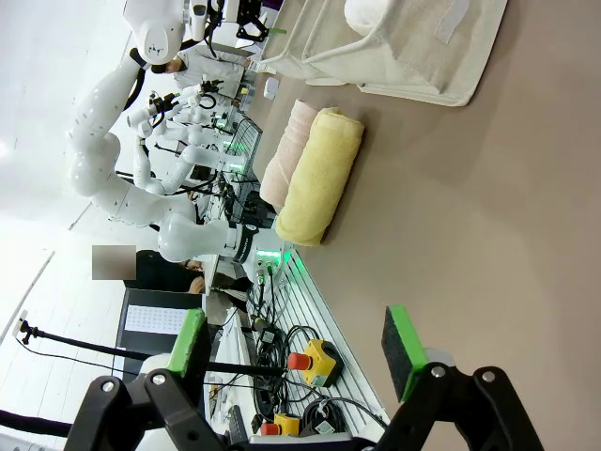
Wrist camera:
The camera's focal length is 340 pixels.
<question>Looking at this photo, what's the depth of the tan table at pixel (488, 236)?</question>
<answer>269 millimetres.</answer>
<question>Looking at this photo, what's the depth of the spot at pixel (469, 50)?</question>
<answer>299 millimetres.</answer>
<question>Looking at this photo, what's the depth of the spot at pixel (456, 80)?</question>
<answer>312 millimetres.</answer>
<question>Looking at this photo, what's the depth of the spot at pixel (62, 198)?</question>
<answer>4142 millimetres.</answer>
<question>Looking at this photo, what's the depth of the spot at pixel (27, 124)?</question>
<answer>3557 millimetres.</answer>
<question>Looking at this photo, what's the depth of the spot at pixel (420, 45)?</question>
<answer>276 millimetres.</answer>
